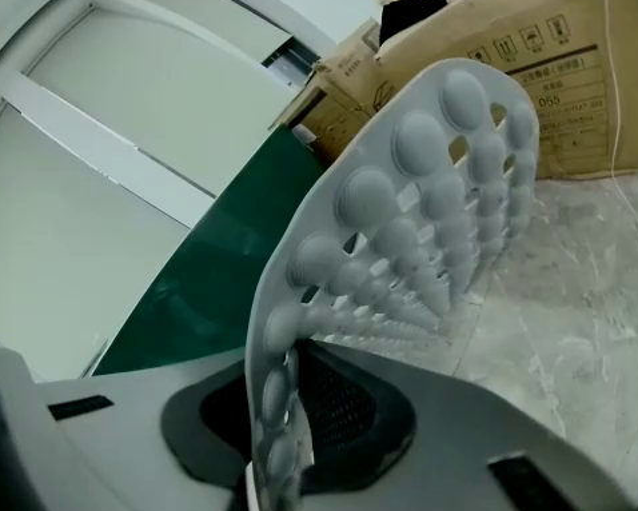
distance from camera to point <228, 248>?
Roughly 48.5 cm.
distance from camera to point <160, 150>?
Roughly 84.2 cm.
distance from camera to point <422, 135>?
Roughly 6.1 cm.
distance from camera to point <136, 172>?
Roughly 76.0 cm.
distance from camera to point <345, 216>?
Roughly 7.5 cm.
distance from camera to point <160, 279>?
Roughly 37.2 cm.
